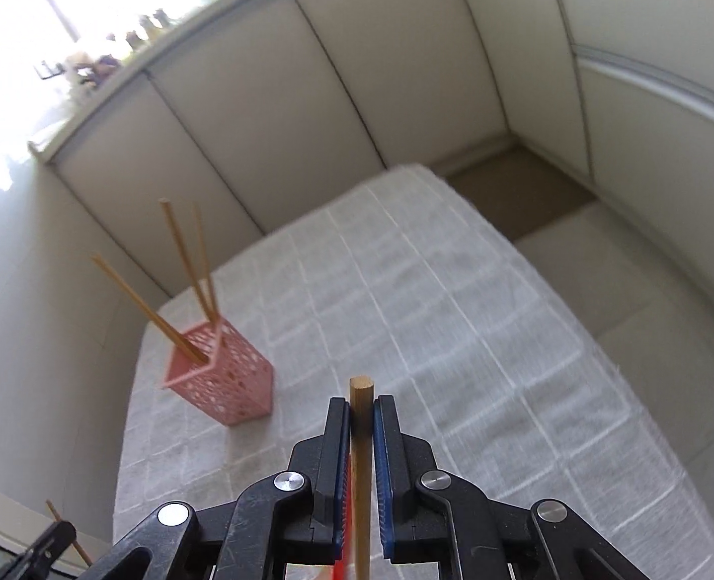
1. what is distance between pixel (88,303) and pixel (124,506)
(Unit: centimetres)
Looks like 62.4cm.
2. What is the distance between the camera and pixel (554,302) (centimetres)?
Roughly 31.1cm from the viewpoint.
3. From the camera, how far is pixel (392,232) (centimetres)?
Estimated at 48.2cm.
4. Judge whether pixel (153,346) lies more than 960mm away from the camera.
nope
